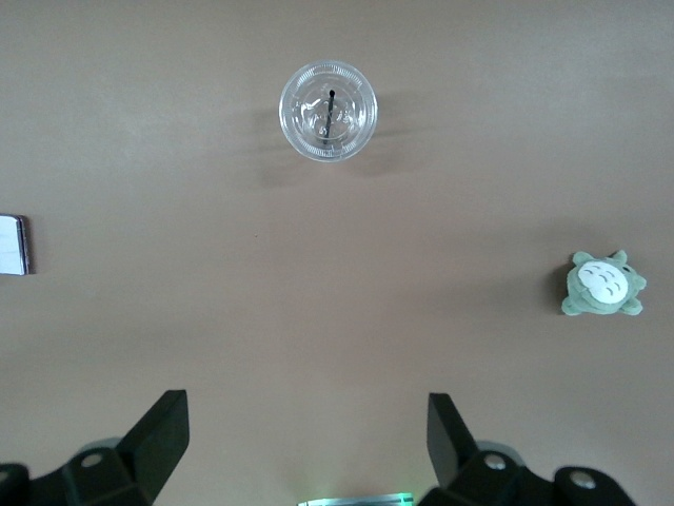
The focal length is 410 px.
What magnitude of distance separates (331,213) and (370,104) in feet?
0.634

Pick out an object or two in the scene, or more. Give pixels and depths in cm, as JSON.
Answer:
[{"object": "phone", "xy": [13, 246], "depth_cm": 56.9}]

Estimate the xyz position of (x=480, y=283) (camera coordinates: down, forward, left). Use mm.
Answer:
(42, 597, -207)

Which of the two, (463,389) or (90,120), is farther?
(463,389)

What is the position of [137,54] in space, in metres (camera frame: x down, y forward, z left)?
(-0.261, 0.527, 0.264)

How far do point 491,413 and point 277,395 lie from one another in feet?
1.120

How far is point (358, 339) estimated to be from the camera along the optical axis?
61.8 centimetres

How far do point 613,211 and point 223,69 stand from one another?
0.571 metres

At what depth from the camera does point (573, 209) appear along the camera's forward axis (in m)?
0.572

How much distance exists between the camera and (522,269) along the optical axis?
1.943 feet

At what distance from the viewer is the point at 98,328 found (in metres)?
0.615

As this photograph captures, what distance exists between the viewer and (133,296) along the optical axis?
603 mm

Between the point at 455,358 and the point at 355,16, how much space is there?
0.502 m

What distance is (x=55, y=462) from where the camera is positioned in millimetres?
670

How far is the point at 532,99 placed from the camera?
53.9cm

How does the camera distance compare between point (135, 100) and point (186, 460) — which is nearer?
point (135, 100)

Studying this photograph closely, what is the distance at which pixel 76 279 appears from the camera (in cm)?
59.8
